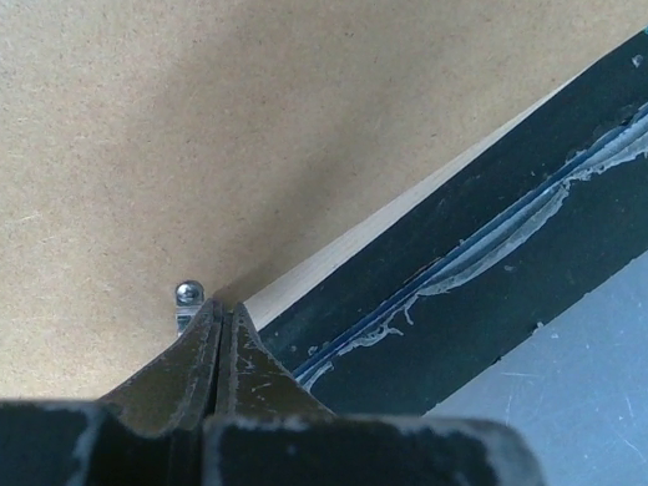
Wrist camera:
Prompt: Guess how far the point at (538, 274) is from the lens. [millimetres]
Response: 212

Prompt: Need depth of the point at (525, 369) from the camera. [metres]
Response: 0.233

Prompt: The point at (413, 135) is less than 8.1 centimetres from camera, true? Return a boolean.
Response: False

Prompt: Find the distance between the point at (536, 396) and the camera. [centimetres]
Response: 24.3

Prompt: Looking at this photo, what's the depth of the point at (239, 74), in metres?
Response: 0.149

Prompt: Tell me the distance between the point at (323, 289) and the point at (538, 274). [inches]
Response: 3.3

